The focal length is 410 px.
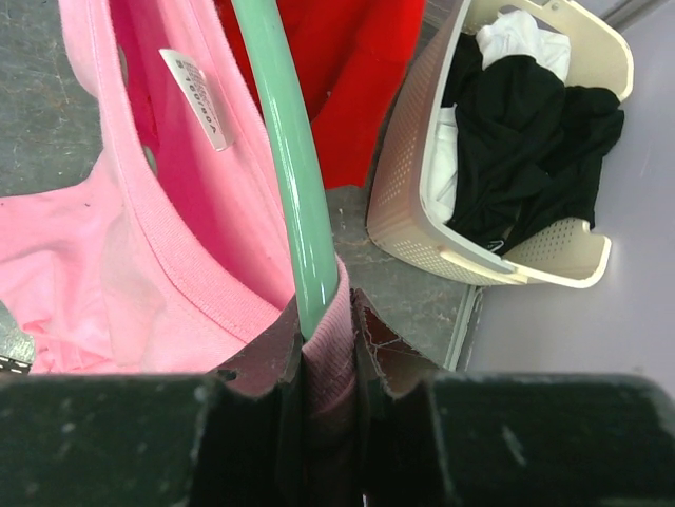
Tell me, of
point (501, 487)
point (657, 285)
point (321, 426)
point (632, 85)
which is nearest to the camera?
point (501, 487)

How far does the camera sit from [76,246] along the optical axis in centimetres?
48.8

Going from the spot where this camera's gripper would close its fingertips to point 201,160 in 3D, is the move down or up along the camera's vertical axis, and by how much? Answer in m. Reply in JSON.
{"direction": "up", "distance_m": 0.053}

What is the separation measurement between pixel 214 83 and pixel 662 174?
535mm

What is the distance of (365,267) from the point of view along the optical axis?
1.991ft

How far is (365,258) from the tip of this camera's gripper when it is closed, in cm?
46.2

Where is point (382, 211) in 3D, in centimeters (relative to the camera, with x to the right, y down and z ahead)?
(6.0, -5.7, 54.9)

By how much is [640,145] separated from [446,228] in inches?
11.94

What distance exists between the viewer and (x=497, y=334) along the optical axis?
2.050ft

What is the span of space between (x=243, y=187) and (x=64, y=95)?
518 millimetres

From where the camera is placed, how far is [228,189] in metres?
0.153

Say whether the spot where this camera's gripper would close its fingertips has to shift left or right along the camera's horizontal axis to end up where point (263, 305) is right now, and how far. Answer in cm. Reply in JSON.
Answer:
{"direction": "left", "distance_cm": 2.4}

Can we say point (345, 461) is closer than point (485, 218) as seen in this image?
Yes

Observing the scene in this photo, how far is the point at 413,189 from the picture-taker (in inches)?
17.47

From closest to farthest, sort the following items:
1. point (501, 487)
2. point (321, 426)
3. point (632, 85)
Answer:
point (501, 487) < point (321, 426) < point (632, 85)

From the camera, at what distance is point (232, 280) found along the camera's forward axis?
147 millimetres

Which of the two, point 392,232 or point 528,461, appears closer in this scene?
point 528,461

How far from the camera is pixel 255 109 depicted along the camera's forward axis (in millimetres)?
125

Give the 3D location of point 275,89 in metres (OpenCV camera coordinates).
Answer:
(-0.015, -0.039, 0.097)

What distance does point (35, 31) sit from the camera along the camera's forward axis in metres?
0.518

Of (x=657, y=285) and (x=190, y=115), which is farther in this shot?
(x=657, y=285)

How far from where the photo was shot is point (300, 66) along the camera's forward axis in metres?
0.358

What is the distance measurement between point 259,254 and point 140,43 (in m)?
0.099

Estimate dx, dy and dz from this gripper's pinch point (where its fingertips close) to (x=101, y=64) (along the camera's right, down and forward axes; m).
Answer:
(-0.088, -0.089, 0.005)

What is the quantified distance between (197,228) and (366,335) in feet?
0.311

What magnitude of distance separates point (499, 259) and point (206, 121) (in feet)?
1.242

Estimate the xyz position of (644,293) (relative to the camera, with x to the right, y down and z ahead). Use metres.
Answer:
(0.330, 0.041, 0.437)
